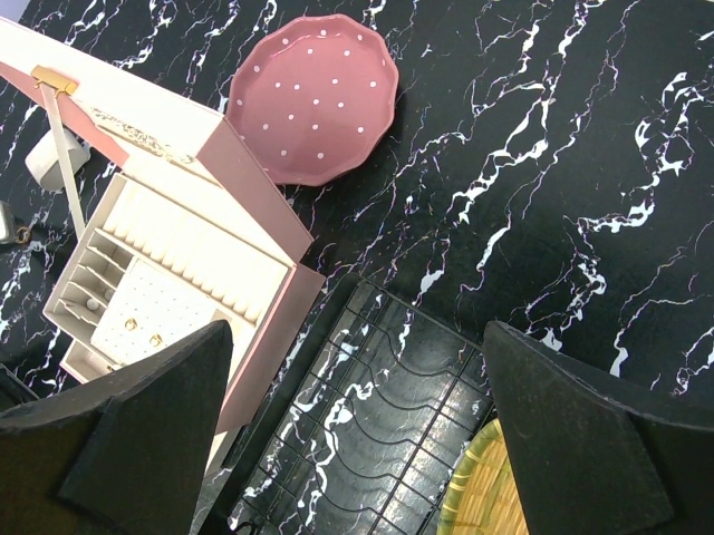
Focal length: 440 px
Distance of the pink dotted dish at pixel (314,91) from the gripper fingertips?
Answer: It's 0.398 metres.
